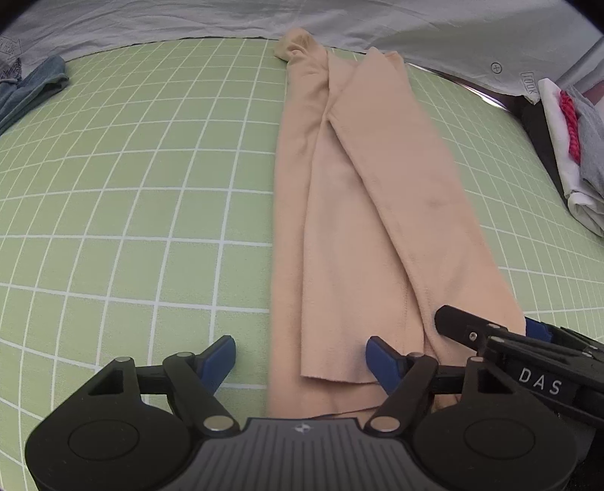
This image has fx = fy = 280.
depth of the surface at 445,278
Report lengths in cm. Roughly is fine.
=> 18 cm
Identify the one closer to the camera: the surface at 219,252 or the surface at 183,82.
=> the surface at 219,252
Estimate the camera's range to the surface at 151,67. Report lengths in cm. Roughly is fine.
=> 28 cm
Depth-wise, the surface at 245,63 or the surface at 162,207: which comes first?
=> the surface at 162,207
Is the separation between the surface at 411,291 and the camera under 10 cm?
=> no
